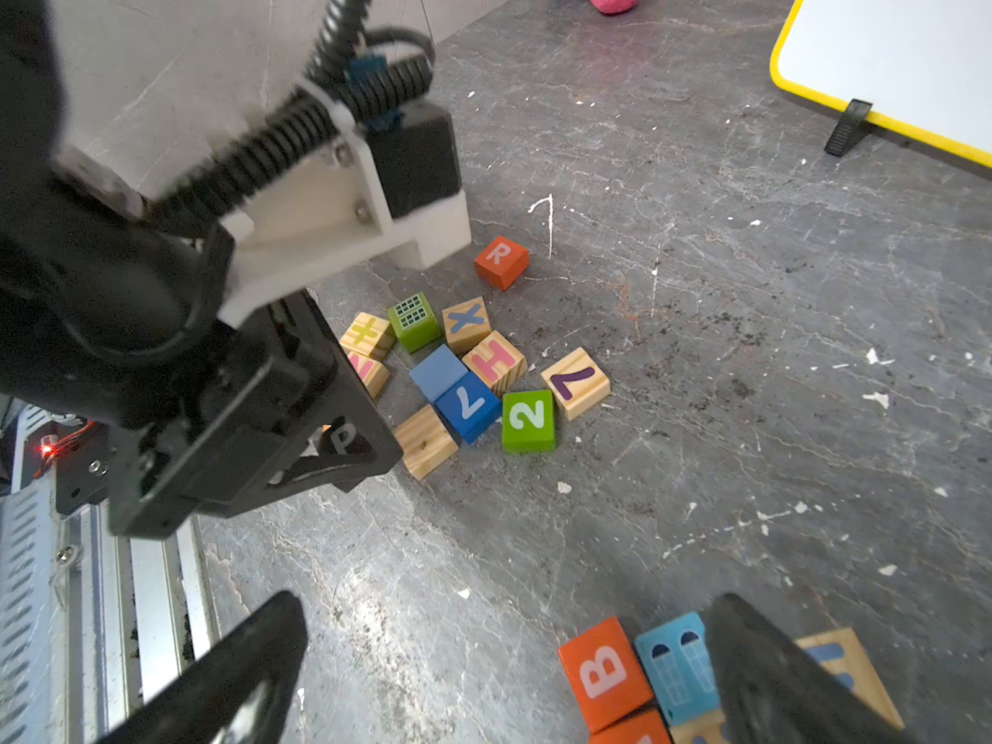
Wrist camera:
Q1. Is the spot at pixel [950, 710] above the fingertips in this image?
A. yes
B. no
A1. B. no

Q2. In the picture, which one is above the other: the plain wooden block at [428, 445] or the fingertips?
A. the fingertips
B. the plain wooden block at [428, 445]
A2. B. the plain wooden block at [428, 445]

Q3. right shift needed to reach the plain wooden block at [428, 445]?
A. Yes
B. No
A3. B. No

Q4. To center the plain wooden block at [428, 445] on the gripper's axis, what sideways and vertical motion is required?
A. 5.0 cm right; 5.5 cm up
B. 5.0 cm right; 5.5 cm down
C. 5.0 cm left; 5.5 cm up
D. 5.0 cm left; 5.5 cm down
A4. D. 5.0 cm left; 5.5 cm down

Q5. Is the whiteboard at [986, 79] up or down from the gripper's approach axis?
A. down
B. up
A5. B. up

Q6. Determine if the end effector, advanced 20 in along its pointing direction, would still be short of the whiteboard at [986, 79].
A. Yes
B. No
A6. B. No

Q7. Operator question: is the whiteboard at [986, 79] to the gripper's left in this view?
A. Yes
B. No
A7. B. No

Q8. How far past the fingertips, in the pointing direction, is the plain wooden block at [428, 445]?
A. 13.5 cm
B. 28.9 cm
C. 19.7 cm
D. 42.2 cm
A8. A. 13.5 cm

